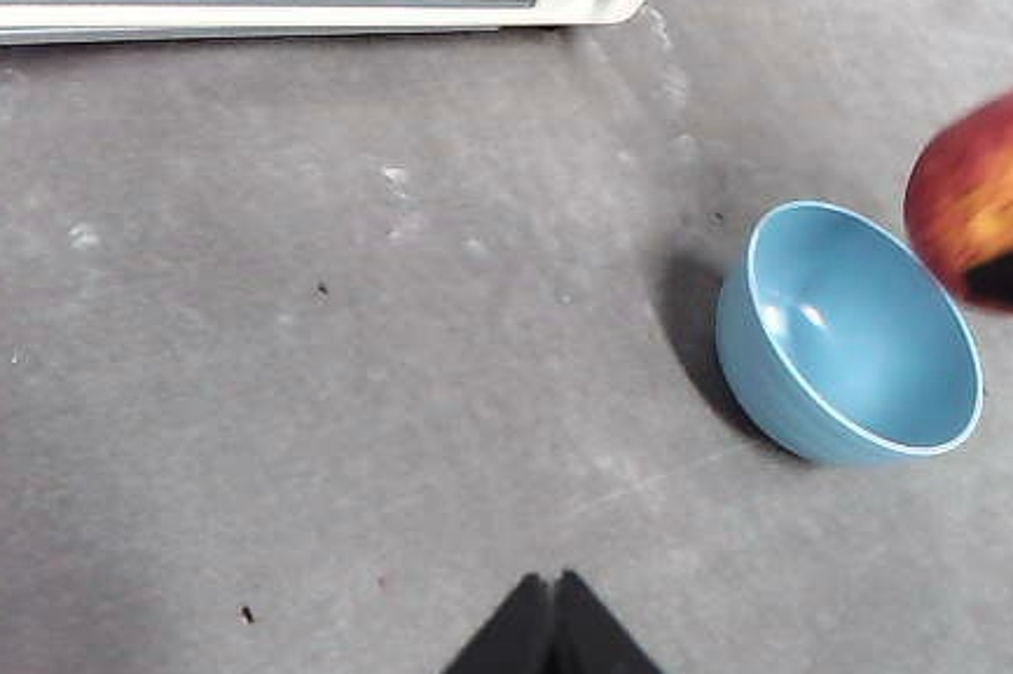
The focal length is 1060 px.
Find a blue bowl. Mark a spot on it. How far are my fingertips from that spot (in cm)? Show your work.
Where the fingertips would meet: at (562, 600), depth ≈ 12.3 cm
Blue bowl: at (845, 349), depth ≈ 49.6 cm
Forward = object depth − fingertip depth = 49.6 − 12.3 = 37.3 cm
Right of the fingertips ≈ 13.5 cm
Down from the fingertips ≈ -2.8 cm
Total distance = √(forward² + right² + down²) = √(37.3² + 13.5² + (-2.8)²) = 39.8 cm
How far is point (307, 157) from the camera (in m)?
0.412
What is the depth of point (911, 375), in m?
0.478
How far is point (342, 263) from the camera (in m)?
0.395
